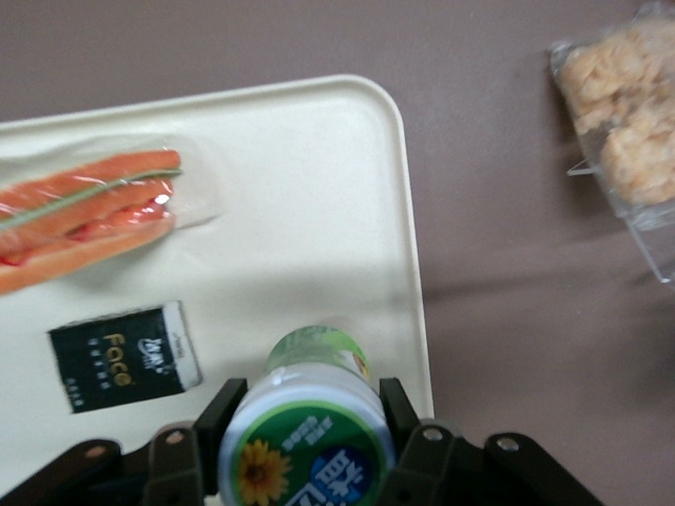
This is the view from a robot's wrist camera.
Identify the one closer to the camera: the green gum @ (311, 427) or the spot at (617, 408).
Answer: The green gum @ (311, 427).
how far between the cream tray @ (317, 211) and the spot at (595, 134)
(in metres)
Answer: Roughly 0.157 meters.
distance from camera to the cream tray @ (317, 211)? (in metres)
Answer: Roughly 0.251 meters.
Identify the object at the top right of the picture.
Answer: A clear bag of light brown, crumbly-looking food
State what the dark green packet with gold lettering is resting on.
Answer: The dark green packet is resting on the cream tray.
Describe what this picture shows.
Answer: A black gripper is at a white bottle with a green label, near a cream tray holding a wrapped hot dog-style bun and a dark green packet, with a clear bag of light brown food off to the right.
